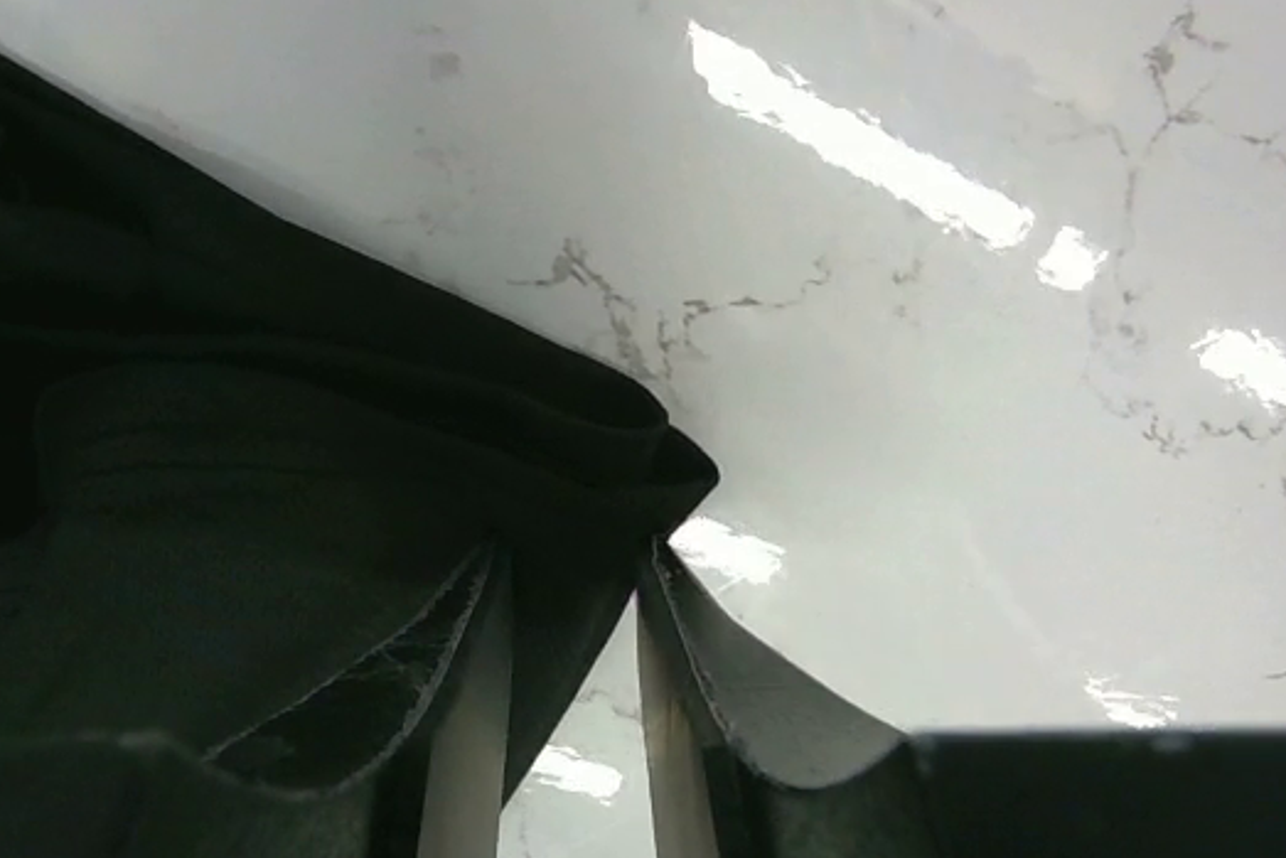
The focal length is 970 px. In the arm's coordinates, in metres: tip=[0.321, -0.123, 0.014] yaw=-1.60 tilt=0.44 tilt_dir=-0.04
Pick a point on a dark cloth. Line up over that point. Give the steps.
Dark cloth: pixel (156, 453)
Spot straight below the gripper: (573, 561)
Offset right in the image ≈ -0.062 m
Offset up in the image ≈ 0.020 m
Image right, in the arm's axes = (cos(yaw), sin(yaw)) = (cos(-1.60), sin(-1.60)) = (-0.029, -1.000)
Image up, in the arm's axes = (-sin(yaw), cos(yaw)) = (1.000, -0.029)
Move = offset right × image right + offset up × image up = -0.062 × (-0.029, -1.000) + 0.020 × (1.000, -0.029) = (0.022, 0.061) m
Target = tip + move = (0.321, -0.123) + (0.022, 0.061) = (0.343, -0.062) m
Length of the move = √(0.022² + 0.061²) = 0.065 m
Already lined up (within 0.02 m)? 0.065 ≥ 0.02, so no
